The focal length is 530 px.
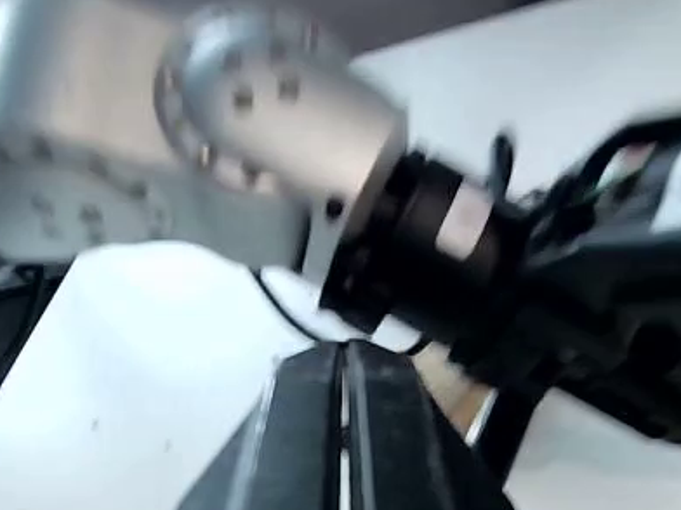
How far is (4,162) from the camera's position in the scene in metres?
0.152

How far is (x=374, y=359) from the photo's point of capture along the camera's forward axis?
0.083 metres

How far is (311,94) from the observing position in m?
0.154

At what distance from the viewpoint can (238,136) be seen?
148 millimetres

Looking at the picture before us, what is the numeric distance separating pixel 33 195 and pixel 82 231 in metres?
0.017

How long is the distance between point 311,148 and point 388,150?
0.073 ft

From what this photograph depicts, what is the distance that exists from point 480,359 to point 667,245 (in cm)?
6.4

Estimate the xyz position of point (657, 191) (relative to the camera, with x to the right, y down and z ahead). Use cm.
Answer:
(7.1, -1.4, 12.3)

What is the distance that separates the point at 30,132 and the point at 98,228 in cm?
3.5

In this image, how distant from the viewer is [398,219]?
158 millimetres

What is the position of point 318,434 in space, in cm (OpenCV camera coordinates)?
(-0.3, 2.3, 6.5)

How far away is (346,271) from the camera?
0.546 ft

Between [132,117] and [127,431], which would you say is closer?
[132,117]

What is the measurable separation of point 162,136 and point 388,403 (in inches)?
4.48

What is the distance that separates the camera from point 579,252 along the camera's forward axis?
12.6cm

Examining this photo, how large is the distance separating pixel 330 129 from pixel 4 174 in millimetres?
95

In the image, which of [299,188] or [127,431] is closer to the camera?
[299,188]

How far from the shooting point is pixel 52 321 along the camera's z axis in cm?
40.1

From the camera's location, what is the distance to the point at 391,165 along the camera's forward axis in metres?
0.161

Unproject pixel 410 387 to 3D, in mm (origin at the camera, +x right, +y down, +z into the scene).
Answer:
(10, 19, 75)
